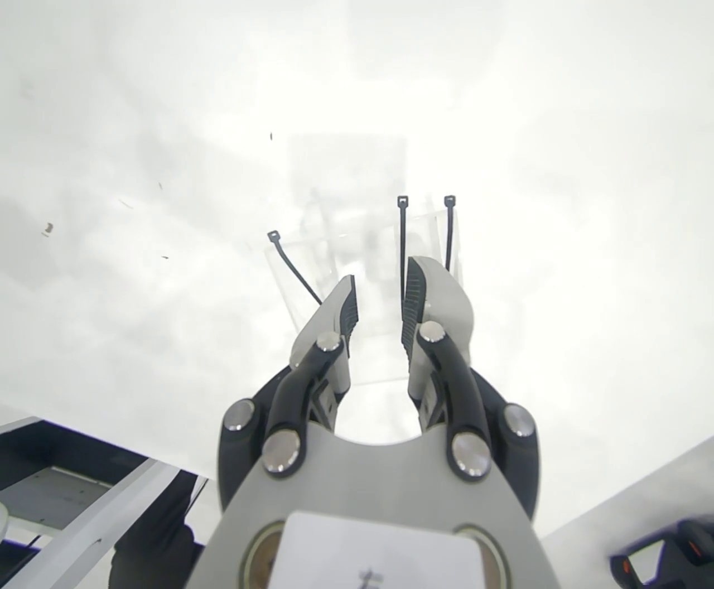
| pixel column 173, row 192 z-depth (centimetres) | 15.4 |
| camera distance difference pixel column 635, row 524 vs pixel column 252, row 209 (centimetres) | 116.9 |
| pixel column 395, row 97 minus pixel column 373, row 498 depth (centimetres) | 7.7 |
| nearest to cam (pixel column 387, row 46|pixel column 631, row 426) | pixel column 387, row 46 |
